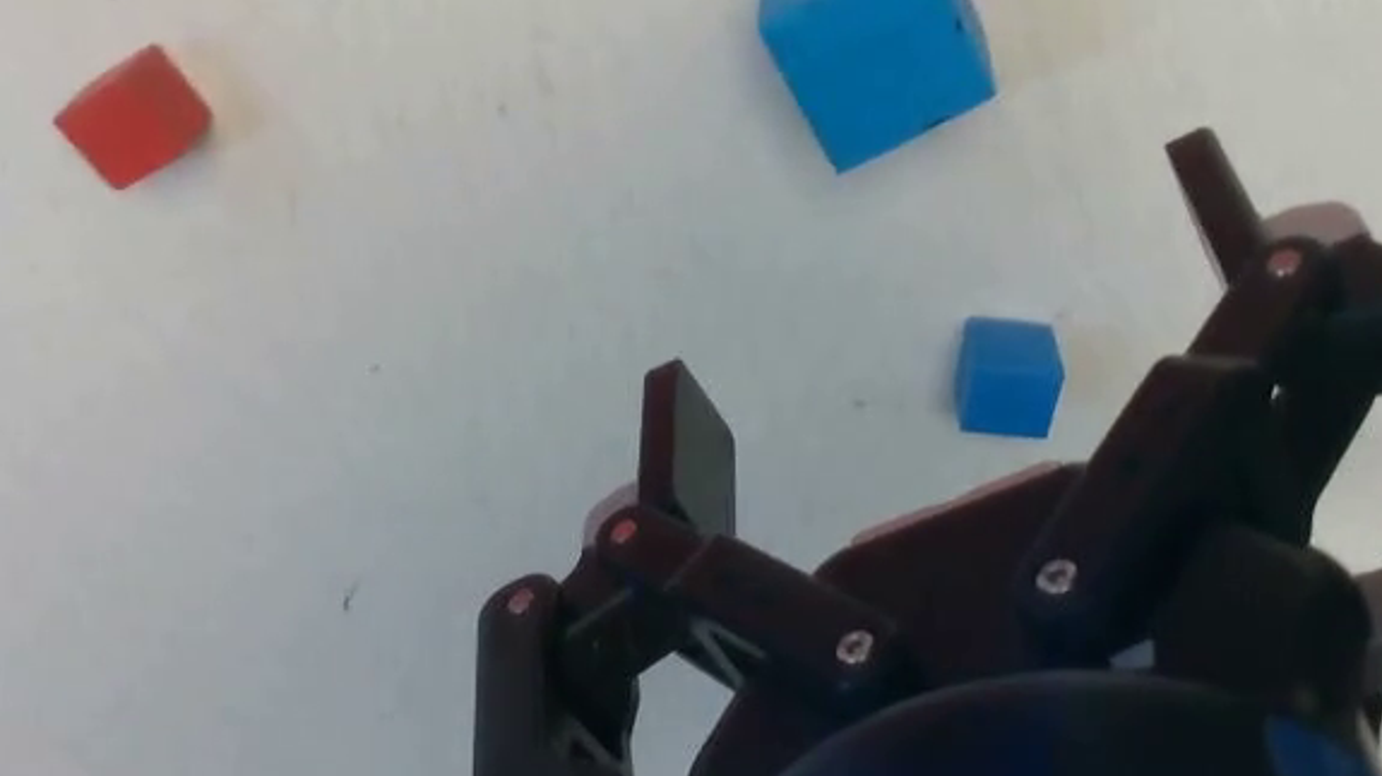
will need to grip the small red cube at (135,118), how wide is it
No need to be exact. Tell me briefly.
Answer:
Around 0.04 metres across.
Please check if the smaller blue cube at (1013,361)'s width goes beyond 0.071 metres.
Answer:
no
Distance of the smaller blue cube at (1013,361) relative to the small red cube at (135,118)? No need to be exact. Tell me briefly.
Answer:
About 0.28 metres, straight-line.
